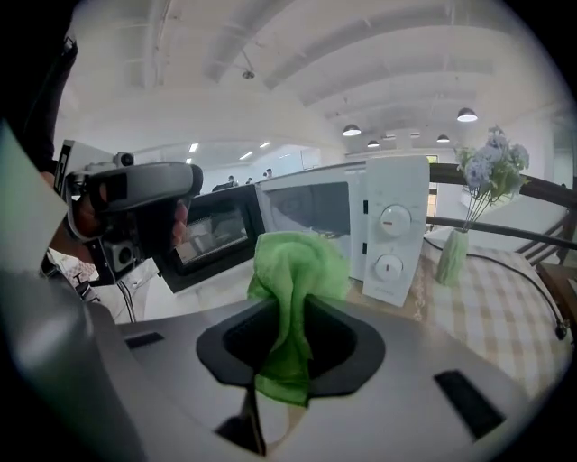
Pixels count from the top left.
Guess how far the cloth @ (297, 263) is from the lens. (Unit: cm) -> The camera is 10.8 cm from the cloth @ (297, 263).
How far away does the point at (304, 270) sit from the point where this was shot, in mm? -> It's about 106 mm away.
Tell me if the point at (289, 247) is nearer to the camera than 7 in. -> Yes
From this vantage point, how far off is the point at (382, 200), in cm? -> 16.1 cm or so.
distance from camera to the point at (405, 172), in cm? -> 12.9 cm from the camera.
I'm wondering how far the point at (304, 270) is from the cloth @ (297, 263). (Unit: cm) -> Close to 0.8 cm.
